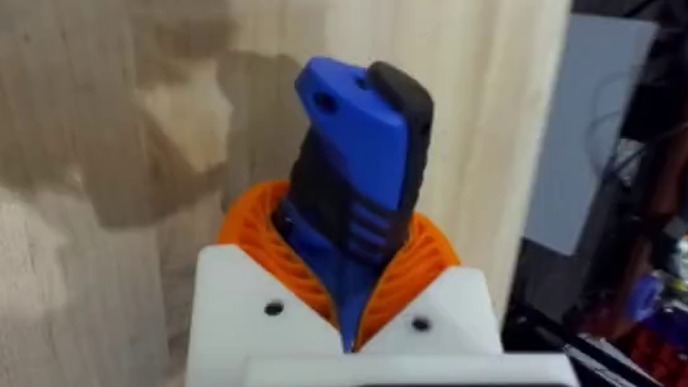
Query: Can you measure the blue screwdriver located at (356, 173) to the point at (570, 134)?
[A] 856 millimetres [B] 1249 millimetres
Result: [B]
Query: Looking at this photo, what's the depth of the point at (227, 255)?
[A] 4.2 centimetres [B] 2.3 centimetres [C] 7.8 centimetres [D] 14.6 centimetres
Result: [D]
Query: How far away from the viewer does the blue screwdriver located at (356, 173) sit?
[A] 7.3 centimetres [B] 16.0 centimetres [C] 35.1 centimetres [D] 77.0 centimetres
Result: [B]
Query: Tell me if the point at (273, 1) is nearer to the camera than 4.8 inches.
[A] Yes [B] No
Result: [B]
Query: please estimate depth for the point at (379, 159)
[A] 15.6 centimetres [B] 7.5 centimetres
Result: [A]
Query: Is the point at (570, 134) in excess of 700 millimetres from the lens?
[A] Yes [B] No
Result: [A]
